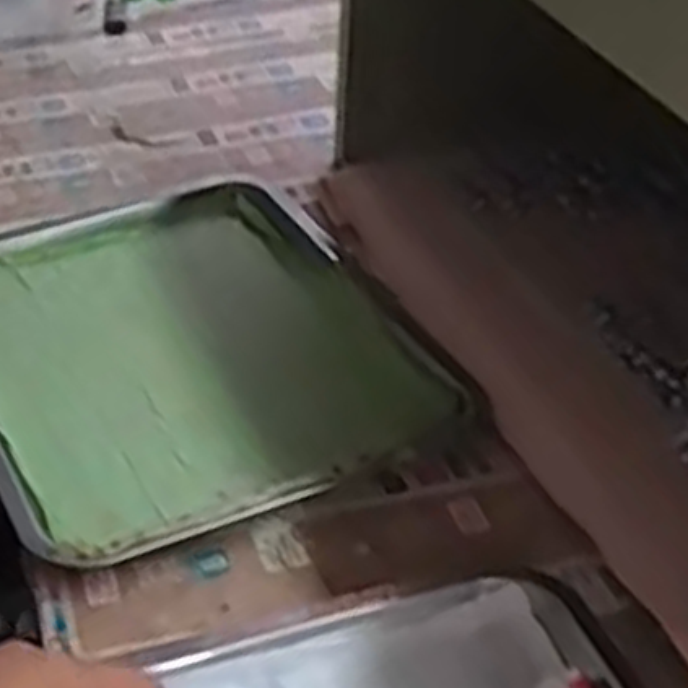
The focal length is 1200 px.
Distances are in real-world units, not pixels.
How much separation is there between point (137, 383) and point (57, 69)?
1.546 feet

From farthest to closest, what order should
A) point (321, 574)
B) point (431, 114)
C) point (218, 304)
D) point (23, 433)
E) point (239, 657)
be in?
1. point (431, 114)
2. point (218, 304)
3. point (23, 433)
4. point (321, 574)
5. point (239, 657)

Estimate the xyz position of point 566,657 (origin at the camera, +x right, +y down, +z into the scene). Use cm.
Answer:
(9.6, 13.7, 52.4)

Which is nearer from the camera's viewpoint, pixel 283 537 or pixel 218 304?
pixel 283 537

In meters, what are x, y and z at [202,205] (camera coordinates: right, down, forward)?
(-0.098, -0.093, 0.829)

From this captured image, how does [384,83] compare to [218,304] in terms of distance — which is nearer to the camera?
[218,304]

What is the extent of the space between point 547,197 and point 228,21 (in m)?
0.421

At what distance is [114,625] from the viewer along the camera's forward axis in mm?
543

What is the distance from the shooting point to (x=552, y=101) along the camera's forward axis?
80.6 cm

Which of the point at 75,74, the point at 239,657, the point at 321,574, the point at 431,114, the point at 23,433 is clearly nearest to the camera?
the point at 239,657

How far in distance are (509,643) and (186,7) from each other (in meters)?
0.788

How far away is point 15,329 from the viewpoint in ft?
2.380

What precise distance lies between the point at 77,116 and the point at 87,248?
212mm

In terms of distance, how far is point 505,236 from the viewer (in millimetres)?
835

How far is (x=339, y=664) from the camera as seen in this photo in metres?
0.517

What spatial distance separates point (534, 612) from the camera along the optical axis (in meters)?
0.540

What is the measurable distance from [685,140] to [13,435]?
1.486ft

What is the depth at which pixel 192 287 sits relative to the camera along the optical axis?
2.447ft

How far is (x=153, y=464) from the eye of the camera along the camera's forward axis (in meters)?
0.620

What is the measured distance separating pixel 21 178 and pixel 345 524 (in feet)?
1.424

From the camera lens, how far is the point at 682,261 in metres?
0.810

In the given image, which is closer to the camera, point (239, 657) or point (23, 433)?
point (239, 657)

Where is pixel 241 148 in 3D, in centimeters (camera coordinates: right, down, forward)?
(-7.9, -14.6, 92.5)
